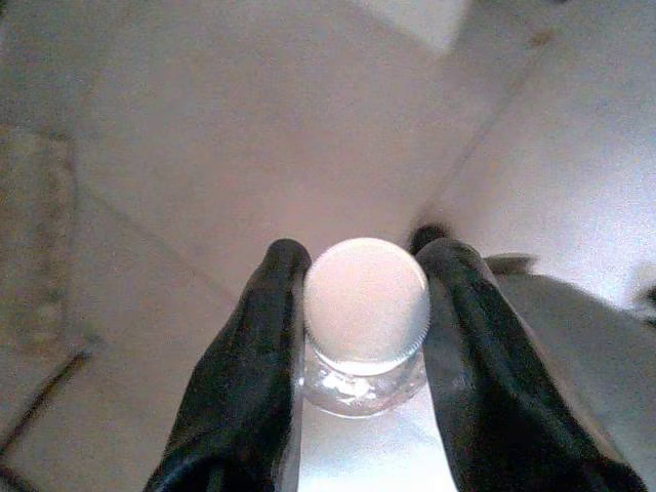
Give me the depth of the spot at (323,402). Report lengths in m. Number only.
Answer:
0.102
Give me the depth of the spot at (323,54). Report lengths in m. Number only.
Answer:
0.617
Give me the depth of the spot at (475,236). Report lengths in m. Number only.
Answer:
0.609
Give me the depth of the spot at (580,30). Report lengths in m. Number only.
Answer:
0.560
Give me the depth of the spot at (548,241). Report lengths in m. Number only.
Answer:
0.594
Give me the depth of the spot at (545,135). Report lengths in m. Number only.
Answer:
0.580
